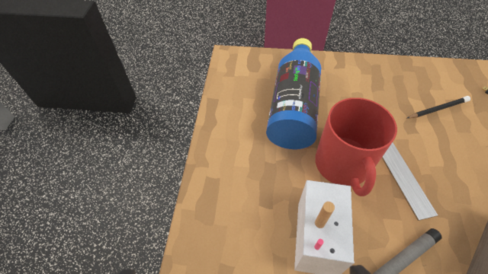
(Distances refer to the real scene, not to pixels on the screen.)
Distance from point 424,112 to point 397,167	11 cm
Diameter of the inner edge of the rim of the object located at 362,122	7 cm
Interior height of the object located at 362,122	8 cm
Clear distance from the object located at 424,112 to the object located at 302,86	14 cm
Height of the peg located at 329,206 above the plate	4 cm
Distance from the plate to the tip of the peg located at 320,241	2 cm
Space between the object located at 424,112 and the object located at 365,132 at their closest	9 cm
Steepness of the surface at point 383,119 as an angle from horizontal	90°
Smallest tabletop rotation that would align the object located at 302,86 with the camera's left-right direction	79°
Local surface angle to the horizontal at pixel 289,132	90°
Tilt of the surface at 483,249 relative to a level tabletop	90°
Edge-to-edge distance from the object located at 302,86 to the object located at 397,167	8 cm
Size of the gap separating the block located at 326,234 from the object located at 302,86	8 cm
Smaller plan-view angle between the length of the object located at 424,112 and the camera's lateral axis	20°
